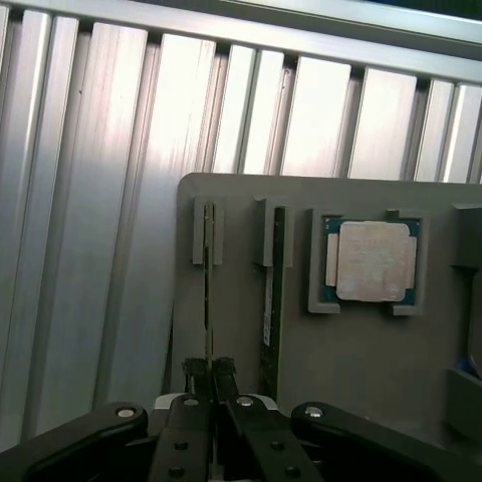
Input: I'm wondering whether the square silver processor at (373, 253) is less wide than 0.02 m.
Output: No
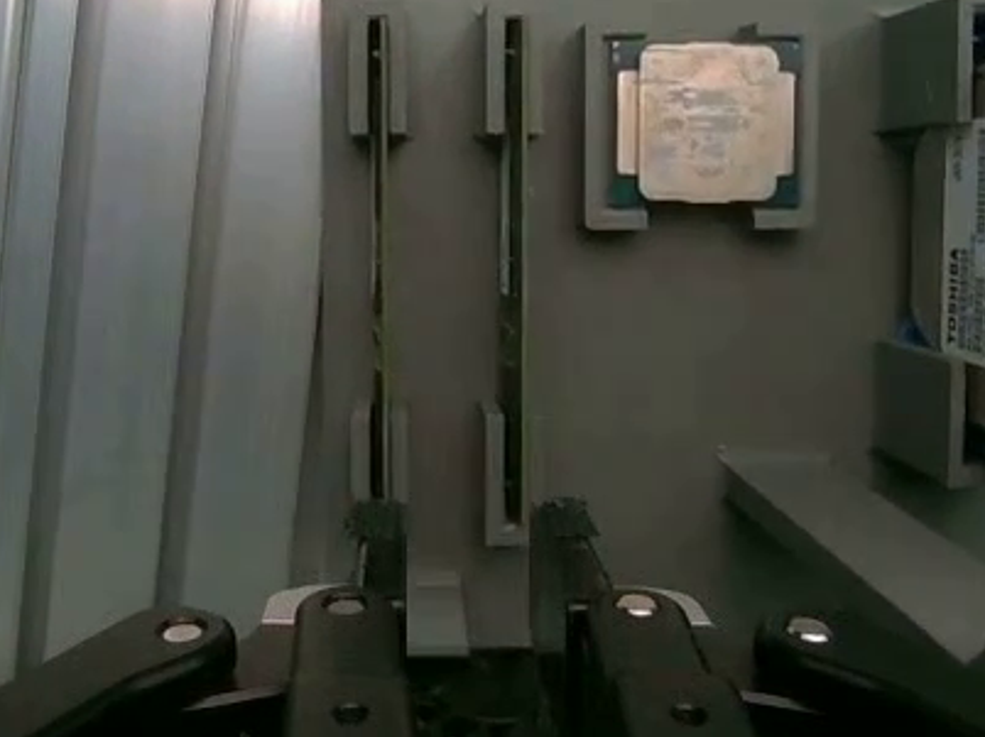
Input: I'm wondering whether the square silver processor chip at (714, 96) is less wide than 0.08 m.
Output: Yes
